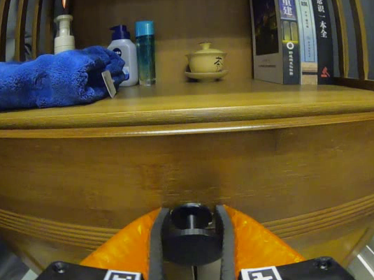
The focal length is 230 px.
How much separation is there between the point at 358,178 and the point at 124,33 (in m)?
0.457

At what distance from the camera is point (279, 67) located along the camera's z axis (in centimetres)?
34.1

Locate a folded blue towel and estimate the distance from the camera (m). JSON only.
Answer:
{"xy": [45, 81], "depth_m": 0.188}

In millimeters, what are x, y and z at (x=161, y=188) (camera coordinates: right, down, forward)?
(-17, 39, 153)

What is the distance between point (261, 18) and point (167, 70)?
244 mm

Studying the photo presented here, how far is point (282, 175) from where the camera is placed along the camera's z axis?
154mm

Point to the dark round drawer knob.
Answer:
(191,231)

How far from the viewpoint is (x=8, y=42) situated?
0.785 feet

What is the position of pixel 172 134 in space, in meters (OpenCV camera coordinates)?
(-0.009, -0.004, 0.142)

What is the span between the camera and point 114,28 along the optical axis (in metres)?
0.392

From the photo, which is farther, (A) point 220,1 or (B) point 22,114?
(A) point 220,1

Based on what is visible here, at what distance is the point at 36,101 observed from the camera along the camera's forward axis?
20.1cm

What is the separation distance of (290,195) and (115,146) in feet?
0.440

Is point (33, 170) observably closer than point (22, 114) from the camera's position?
Yes

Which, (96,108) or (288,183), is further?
(96,108)

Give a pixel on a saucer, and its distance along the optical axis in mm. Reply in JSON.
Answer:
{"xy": [206, 77], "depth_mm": 418}

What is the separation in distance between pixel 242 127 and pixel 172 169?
0.055m

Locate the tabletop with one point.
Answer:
[228,102]

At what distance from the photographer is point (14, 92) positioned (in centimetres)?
18.7

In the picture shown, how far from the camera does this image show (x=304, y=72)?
32.2 cm

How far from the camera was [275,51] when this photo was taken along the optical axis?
0.344 meters
